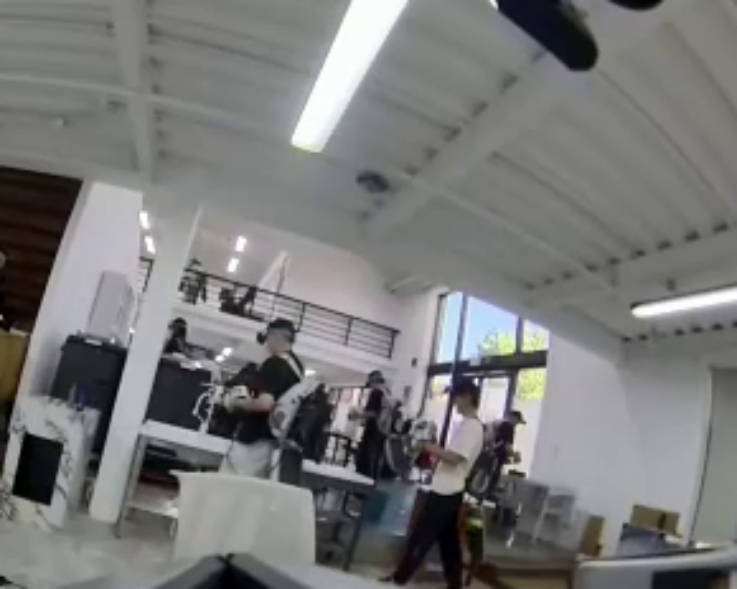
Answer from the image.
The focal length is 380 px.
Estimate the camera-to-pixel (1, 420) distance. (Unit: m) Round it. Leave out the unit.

1.9

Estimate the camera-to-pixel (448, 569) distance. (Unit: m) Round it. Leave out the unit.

2.7

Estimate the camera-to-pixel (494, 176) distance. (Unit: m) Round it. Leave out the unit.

2.7

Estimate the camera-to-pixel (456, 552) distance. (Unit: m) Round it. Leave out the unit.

2.7

